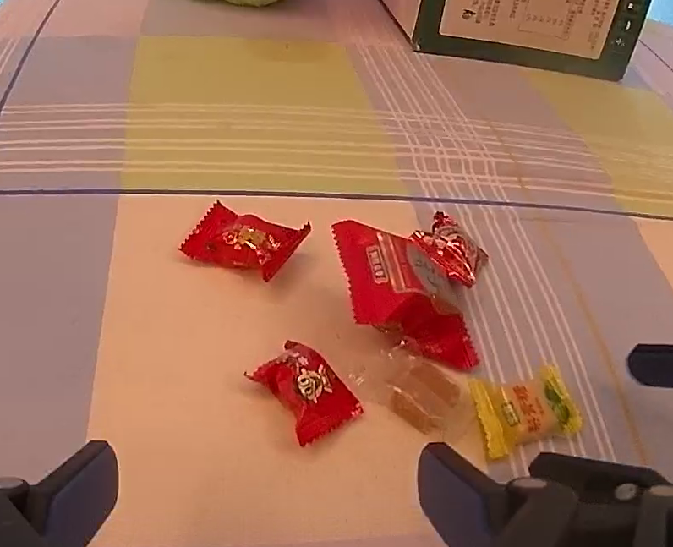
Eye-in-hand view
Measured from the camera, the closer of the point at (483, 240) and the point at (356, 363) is the point at (356, 363).
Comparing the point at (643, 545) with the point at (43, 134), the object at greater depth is the point at (43, 134).
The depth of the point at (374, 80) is 0.412 m.
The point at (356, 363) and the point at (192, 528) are 0.093 m apart.
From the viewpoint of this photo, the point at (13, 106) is 0.331 m away.
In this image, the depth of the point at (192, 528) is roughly 0.191 m.
